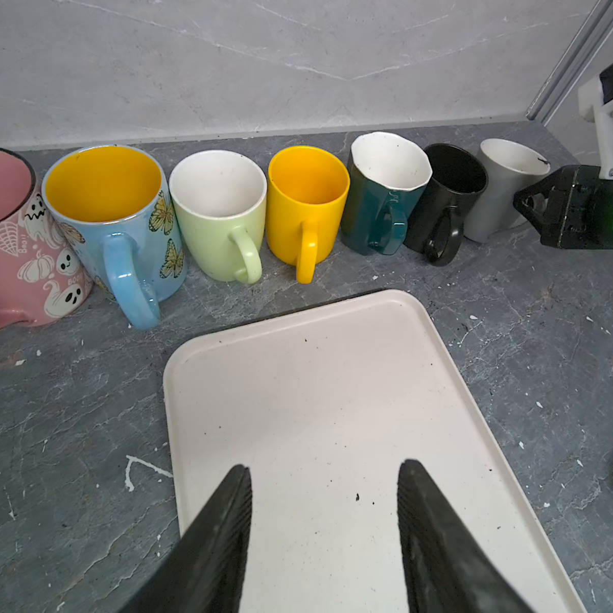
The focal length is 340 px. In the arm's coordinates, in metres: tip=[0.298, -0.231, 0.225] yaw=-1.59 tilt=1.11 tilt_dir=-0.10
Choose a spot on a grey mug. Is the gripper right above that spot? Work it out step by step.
Grey mug: at (501, 185)
Spot straight below the gripper: (276, 535)
Offset right in the picture ~ 0.223 m
Offset up in the picture ~ 0.301 m
Picture right, in the arm's axes = (cos(yaw), sin(yaw)) = (cos(-1.59), sin(-1.59)) = (-0.019, -1.000)
Picture up, in the arm's axes = (-sin(yaw), cos(yaw)) = (1.000, -0.019)
Move = offset right * picture right + offset up * picture up = 0.223 * (-0.019, -1.000) + 0.301 * (1.000, -0.019) = (0.297, -0.229) m
Goal = tip + move = (0.298, -0.231) + (0.297, -0.229) = (0.595, -0.460) m
Distance to move = sqrt(0.297**2 + (-0.229)**2) = 0.375 m
Lined up (within 0.02 m)? 0.375 >= 0.02, so no
